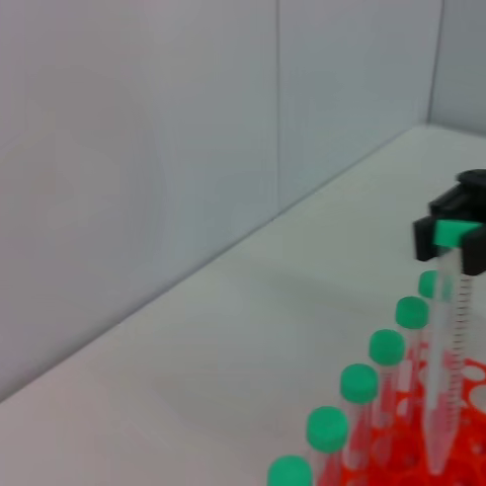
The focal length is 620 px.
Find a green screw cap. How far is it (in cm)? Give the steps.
Position in the image: (327, 427)
Edges: (327, 406), (327, 453)
Size in pixels = 453 - 406 = 47 px
Physical size: about 2.3 cm
Distance from the camera = focal length * physical size / size in pixels = 620 * 2.3 / 47 = 30.3 cm
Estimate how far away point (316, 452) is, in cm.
31.1
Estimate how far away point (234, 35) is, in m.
0.556
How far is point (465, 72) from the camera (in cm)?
90.6
